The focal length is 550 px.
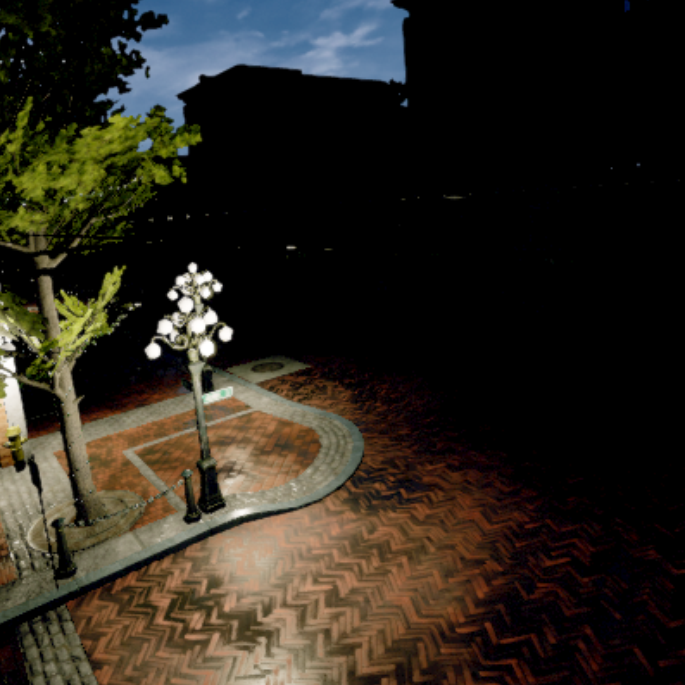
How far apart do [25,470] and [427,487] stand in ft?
27.4

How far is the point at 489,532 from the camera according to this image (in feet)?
29.1

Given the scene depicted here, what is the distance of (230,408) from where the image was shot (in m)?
14.5

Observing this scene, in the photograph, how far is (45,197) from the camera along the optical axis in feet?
23.7

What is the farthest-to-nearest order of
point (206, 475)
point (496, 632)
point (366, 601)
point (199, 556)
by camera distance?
point (206, 475) → point (199, 556) → point (366, 601) → point (496, 632)

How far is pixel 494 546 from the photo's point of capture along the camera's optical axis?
8.55 m

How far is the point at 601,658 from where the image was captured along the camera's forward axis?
6527 millimetres

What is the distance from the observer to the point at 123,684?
6689 millimetres

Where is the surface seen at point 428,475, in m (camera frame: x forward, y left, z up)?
(10.70, -1.62, -2.43)

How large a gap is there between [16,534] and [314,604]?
547 centimetres

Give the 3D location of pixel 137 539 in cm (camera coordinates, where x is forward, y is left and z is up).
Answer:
(917, 329, -309)

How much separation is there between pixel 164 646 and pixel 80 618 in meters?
1.44

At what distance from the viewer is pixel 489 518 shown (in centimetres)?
923

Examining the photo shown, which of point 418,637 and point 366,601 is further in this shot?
point 366,601

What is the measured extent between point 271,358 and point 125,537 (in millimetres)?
10185

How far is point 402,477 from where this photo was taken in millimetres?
10713

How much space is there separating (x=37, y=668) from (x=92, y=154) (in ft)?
21.3

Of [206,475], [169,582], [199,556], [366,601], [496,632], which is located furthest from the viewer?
[206,475]

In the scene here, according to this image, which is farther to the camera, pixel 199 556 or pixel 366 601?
pixel 199 556

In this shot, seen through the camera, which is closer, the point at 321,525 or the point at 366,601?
the point at 366,601

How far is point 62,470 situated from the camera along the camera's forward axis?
11.8 metres

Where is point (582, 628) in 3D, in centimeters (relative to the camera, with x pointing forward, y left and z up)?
(694, -284, -335)

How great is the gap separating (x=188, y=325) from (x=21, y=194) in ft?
10.1
